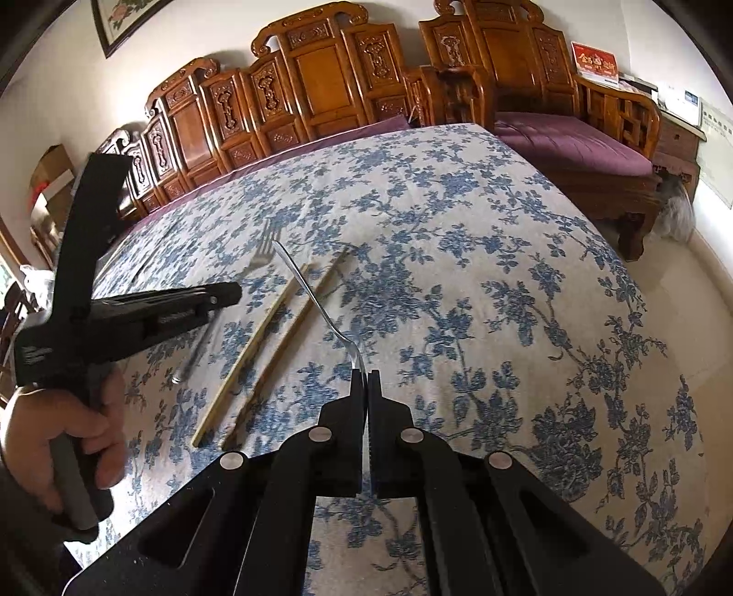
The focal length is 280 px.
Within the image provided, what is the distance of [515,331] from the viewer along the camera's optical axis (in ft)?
0.565

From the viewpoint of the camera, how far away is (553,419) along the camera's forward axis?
0.423 feet

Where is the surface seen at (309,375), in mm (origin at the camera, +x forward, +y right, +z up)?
(192, -39, -46)

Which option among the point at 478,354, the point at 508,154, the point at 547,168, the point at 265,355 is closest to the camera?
the point at 478,354

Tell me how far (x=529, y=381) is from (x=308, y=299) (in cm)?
18.2

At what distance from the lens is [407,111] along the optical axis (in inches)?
37.38

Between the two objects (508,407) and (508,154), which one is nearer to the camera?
(508,407)

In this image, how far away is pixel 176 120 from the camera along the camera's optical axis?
3.133 ft

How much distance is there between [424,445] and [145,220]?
1806 mm

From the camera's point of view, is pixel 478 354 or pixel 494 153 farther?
pixel 494 153

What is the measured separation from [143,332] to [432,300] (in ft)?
0.610

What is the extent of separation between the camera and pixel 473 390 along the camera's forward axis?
6.15 inches

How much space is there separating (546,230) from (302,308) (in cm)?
24.0

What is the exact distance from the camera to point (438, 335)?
0.187m

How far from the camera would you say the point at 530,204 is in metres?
0.256

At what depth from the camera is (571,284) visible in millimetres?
182

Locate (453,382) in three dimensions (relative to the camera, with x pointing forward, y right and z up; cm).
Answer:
(16.3, 5.4, -4.4)

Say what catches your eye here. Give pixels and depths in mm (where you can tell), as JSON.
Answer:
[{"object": "spoon", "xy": [316, 307], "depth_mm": 232}, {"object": "light floor", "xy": [706, 293]}]
